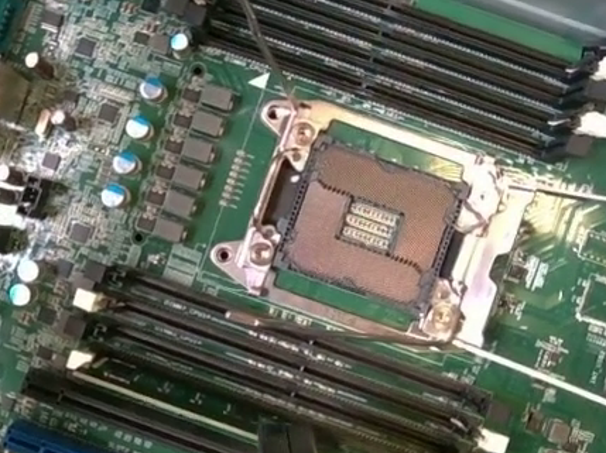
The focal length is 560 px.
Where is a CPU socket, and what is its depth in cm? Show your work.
Location: (410, 239)
Opposite edges: (262, 189), (490, 268)
Size in the image = √((490 − 262)² + (268 − 189)²) = 241 px
True size ≈ 8.6 cm
Depth = focal length × true size ÷ size in the image = 560 × 8.6 ÷ 241 = 20.0 cm
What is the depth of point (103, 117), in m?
0.209
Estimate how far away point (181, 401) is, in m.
0.195
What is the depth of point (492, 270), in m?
0.197
